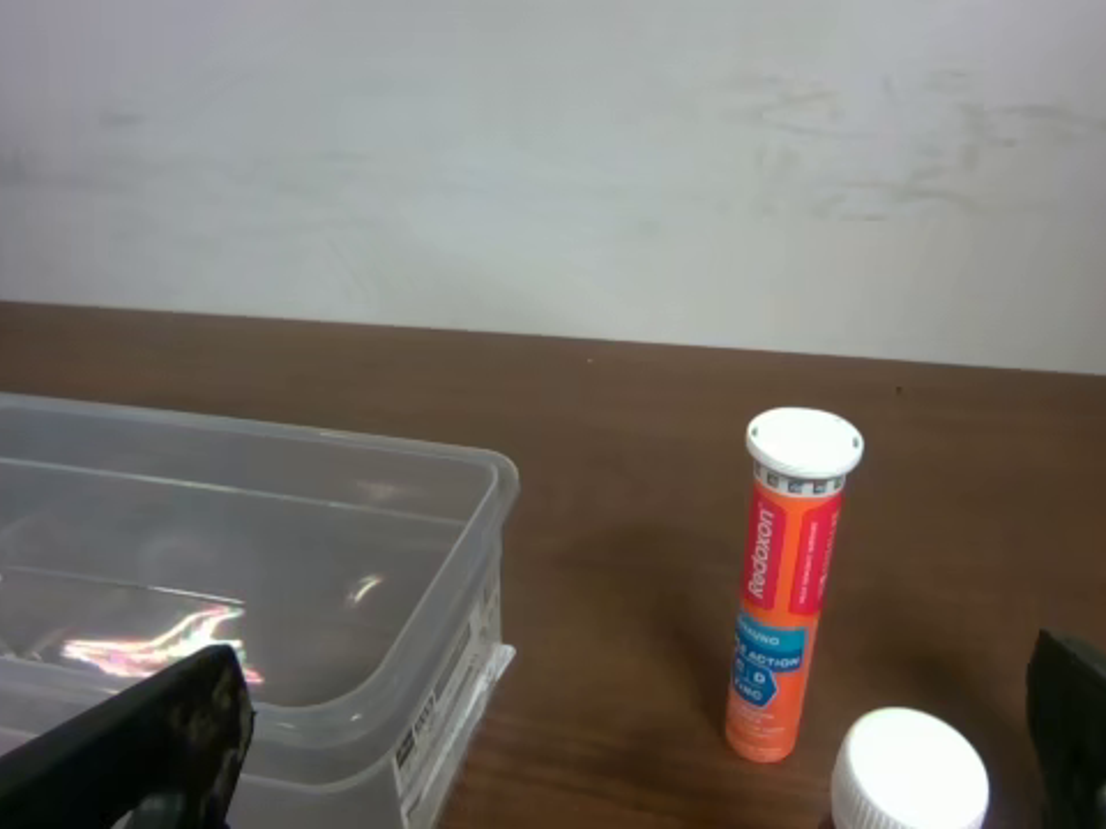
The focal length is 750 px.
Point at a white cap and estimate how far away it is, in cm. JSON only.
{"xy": [908, 781], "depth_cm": 14.9}
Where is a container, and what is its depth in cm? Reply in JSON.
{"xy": [807, 445], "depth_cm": 22.0}
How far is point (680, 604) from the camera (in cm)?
35.3
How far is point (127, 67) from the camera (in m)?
0.584
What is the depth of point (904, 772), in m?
0.151
